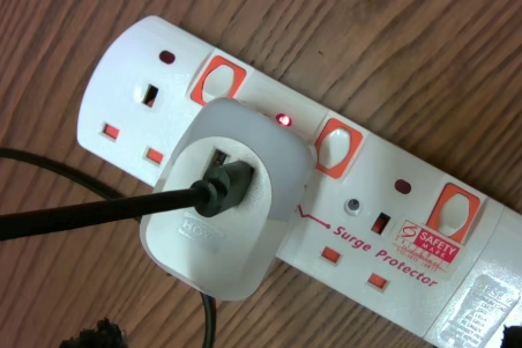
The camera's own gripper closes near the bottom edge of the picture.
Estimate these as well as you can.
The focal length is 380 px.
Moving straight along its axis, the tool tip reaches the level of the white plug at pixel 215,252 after 1.5 in.
